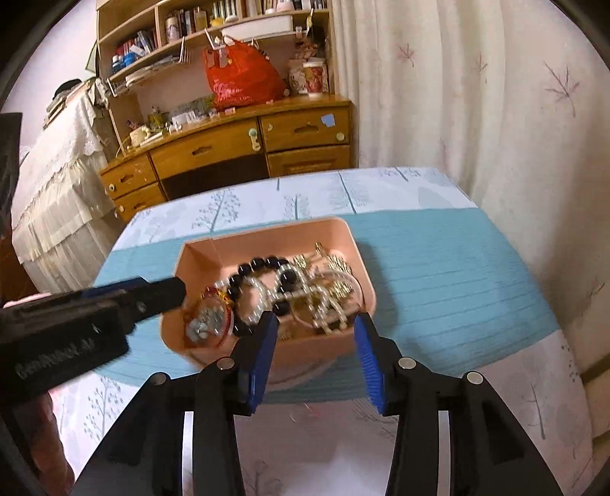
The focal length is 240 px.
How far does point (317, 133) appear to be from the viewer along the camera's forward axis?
2.709 feet

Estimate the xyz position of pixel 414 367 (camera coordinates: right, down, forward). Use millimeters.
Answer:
(37, 39, 74)

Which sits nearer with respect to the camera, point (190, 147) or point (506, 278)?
point (506, 278)

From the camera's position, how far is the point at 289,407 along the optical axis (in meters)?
0.156

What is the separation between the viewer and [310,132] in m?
0.817

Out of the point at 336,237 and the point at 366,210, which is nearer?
the point at 336,237

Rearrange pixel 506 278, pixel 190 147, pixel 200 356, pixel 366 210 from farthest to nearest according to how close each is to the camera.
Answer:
pixel 190 147
pixel 366 210
pixel 506 278
pixel 200 356

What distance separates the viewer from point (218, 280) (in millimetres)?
250

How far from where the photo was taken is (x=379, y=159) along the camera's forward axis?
2.027ft

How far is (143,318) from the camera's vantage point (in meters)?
0.089

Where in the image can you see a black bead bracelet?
[263, 263]

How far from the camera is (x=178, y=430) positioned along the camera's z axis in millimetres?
54

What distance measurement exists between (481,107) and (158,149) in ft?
3.591

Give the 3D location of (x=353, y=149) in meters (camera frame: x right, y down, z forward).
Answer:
(0.167, -0.469, 0.893)

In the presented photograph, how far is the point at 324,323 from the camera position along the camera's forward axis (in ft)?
0.586

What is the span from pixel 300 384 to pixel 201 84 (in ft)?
5.185

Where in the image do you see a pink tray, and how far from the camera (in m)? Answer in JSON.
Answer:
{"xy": [214, 260], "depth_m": 0.247}

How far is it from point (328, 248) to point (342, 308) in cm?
8.6

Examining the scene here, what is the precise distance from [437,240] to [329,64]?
1121 millimetres
